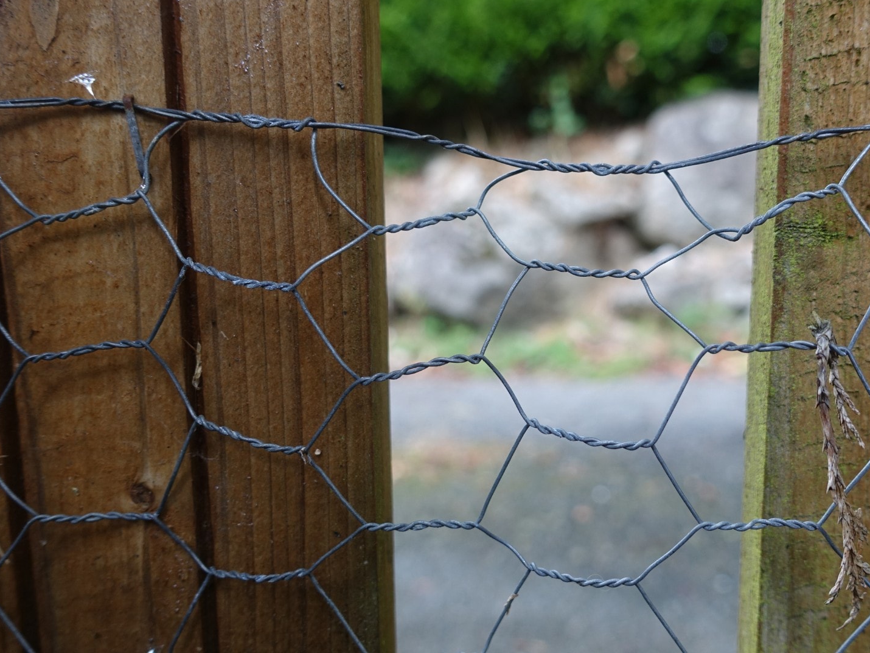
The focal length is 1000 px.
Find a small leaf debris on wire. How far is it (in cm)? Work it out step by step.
Position in the image: (834, 476)
Endpoints: (815, 313), (855, 617)
Size in the image = √((855 - 815)² + (617 - 313)²) = 307 px
True size ≈ 9.0 cm
Depth = focal length · true size / size in the image = 1000 · 9.0 / 307 = 29.3 cm
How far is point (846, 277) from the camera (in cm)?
30.1
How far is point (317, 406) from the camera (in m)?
0.310
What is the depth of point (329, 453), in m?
0.312
